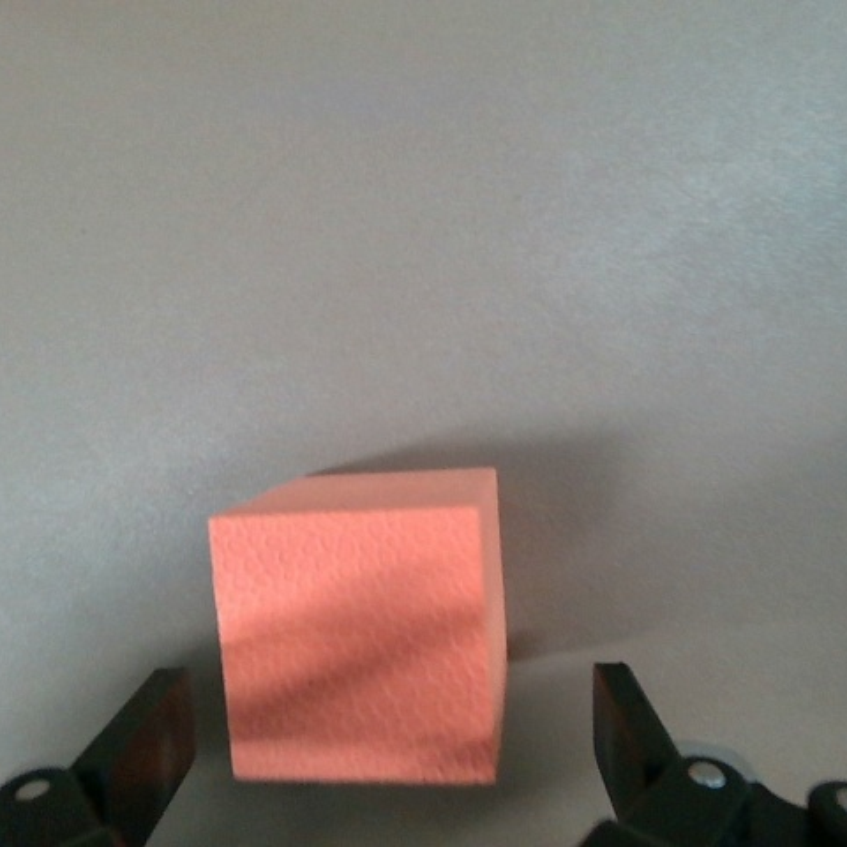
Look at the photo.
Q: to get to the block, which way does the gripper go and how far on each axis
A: 0.6 cm to the left / 3.0 cm up / 2.0 cm back
